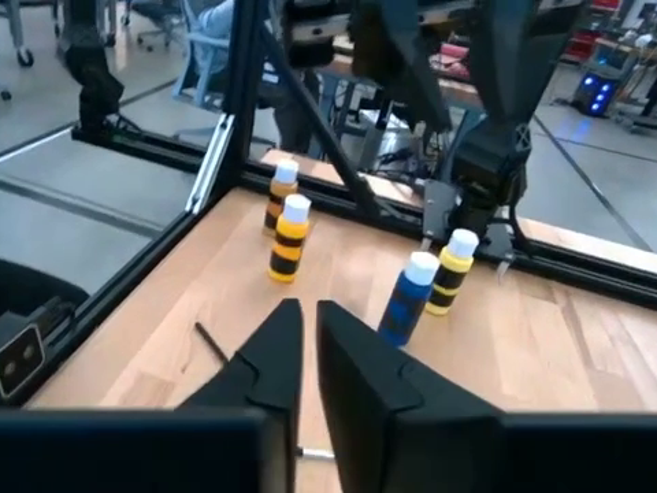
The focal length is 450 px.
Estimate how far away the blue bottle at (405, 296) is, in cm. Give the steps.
Physical size ≈ 3.2 cm
Edges: (393, 290), (424, 305)
Size in pixels = √((424 − 393)² + (305 − 290)²) = 34 px
Distance = focal length × physical size ÷ size in pixels = 450 × 3.2 ÷ 34 = 42.4 cm
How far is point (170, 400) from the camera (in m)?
0.360
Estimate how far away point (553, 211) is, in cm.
293.8
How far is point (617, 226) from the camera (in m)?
2.907
